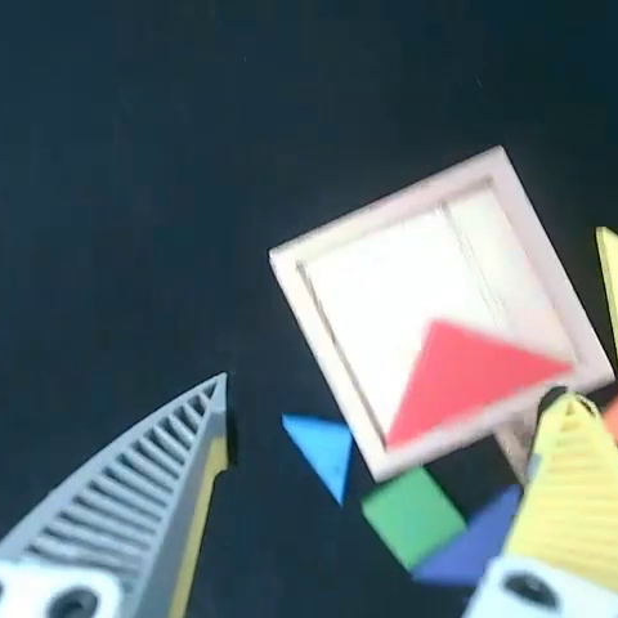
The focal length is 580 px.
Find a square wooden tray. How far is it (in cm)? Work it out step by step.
Position in the image: (374, 278)
Opposite edges: (383, 198), (520, 479)
Size in the image = √((520 - 383)² + (479 - 198)²) = 313 px
Actual size ≈ 14.7 cm
Distance = focal length × actual size / size in the image = 580 × 14.7 / 313 = 27.2 cm
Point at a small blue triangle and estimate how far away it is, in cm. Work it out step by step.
Position in the image: (322, 451)
Opposite edges: (307, 463), (350, 431)
Size in the image = √((350 - 307)² + (463 - 431)²) = 54 px
Actual size ≈ 2.5 cm
Distance = focal length × actual size / size in the image = 580 × 2.5 / 54 = 26.9 cm
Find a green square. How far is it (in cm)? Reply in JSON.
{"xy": [412, 514], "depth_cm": 27.5}
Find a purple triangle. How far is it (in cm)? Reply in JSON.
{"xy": [475, 542], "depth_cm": 27.6}
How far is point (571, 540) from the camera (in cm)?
8.3
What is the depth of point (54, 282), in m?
0.300
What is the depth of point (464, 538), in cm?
27.6
